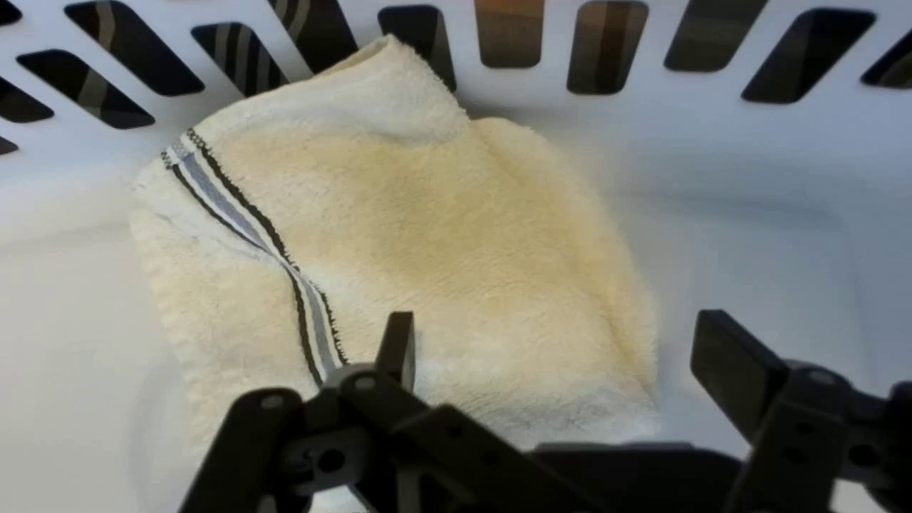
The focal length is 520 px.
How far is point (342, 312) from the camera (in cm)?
18.5
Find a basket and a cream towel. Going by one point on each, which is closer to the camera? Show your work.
Basket: pixel (677, 157), depth ~ 21.1 cm
Cream towel: pixel (442, 236), depth ~ 18.6 cm
Compare the depths: 18.6 < 21.1
Closer: cream towel
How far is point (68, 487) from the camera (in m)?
0.231
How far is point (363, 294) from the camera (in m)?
0.182
